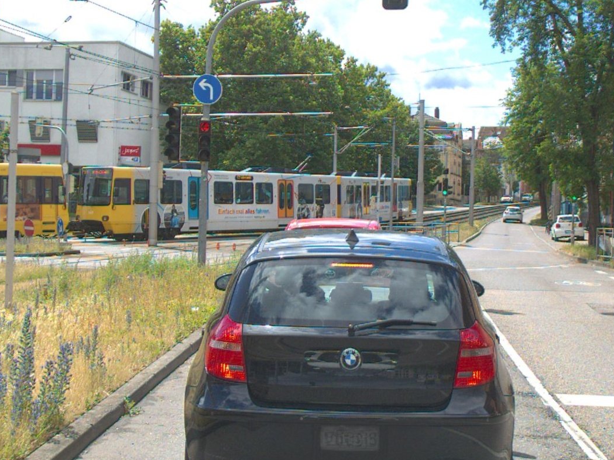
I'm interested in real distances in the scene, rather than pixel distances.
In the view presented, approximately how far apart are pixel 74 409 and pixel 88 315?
5.93 m

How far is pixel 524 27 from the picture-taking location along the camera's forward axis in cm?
3961

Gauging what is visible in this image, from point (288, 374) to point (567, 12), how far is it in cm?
3982

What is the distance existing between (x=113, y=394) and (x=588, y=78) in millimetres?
32046

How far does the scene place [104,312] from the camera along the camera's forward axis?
1194 cm

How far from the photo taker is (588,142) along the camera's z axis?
3761 centimetres

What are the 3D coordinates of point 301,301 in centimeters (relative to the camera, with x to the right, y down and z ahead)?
(-3, 36, 501)

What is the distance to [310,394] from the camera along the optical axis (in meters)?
4.43

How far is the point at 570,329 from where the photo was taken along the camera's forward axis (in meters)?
13.4

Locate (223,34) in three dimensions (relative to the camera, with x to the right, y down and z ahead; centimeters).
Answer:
(-678, -1532, 7716)

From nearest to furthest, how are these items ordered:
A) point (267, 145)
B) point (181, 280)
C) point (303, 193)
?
point (181, 280), point (303, 193), point (267, 145)

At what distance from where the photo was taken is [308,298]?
16.5ft

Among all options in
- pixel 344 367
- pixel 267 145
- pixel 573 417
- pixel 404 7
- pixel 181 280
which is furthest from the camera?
pixel 267 145

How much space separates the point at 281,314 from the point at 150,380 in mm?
3820

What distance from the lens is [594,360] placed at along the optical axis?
408 inches

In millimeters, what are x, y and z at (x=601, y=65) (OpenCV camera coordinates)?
(12183, -6502, 38947)

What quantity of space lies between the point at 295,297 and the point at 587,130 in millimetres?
34281

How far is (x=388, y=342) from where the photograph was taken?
4.41m

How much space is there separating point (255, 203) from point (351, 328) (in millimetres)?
47918

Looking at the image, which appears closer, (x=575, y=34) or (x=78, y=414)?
(x=78, y=414)

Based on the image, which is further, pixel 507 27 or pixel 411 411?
pixel 507 27

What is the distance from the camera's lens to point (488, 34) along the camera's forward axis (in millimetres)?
38705

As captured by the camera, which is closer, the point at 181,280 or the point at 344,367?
the point at 344,367
